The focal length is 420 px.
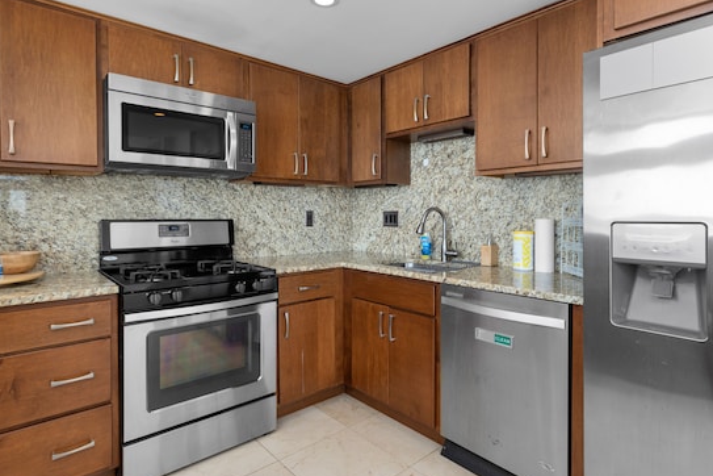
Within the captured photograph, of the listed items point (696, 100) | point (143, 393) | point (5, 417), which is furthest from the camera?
point (143, 393)

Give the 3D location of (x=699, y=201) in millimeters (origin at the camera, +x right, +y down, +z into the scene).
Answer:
(986, -103, 1227)

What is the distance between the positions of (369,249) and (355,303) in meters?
0.86

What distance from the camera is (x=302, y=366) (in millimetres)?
2546

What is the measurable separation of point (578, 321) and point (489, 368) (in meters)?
0.47

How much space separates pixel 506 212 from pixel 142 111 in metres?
2.09

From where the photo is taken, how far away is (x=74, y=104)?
78.8 inches

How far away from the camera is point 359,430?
7.80 ft

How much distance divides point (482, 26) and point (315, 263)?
162 centimetres

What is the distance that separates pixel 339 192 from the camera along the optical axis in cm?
349

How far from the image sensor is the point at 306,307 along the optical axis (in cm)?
256

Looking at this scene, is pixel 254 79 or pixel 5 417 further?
pixel 254 79

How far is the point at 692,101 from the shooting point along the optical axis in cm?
124

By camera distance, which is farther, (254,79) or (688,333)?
(254,79)

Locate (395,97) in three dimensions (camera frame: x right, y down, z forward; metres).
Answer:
(0.26, -0.93, 2.82)

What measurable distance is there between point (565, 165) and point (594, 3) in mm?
702

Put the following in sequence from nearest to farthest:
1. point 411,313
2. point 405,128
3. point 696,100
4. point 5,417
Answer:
point 696,100, point 5,417, point 411,313, point 405,128

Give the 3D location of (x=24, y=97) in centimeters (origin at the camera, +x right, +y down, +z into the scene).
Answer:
(-152, -64, 188)

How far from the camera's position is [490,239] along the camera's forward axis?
2584 mm

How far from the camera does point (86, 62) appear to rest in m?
2.04

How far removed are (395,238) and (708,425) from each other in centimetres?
218

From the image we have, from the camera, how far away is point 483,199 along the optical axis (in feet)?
8.70
